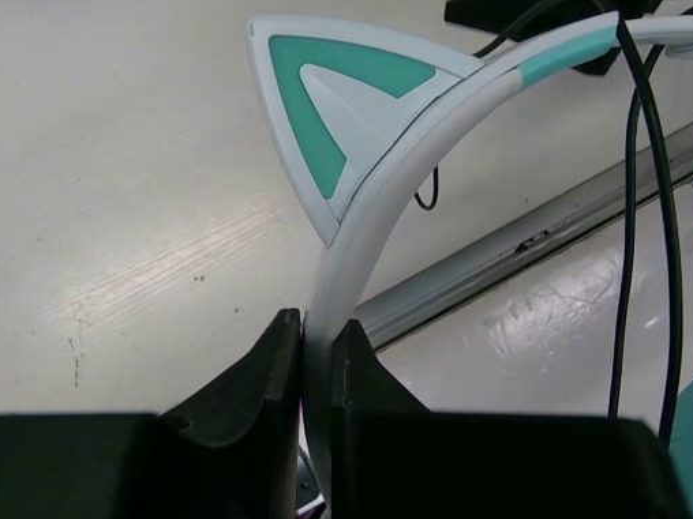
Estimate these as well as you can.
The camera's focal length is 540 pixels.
### What is the depth value of point x=85, y=6?
[A] 0.432 meters
[B] 0.247 meters
A

### please estimate depth for point x=323, y=109
[A] 0.064 meters
[B] 0.017 meters
[C] 0.121 meters
[D] 0.033 meters
C

### What's the camera's distance to point x=392, y=307?
[A] 0.459 meters
[B] 0.304 meters
[C] 0.201 meters
[D] 0.693 meters
A

### I want the one farther from the camera, point x=617, y=126 or point x=510, y=79.
[A] point x=617, y=126
[B] point x=510, y=79
A

### Along the viewing direction, how far away is point x=633, y=356?
[A] 0.293 meters
[B] 0.753 meters
[C] 1.207 meters
[D] 0.469 meters
D

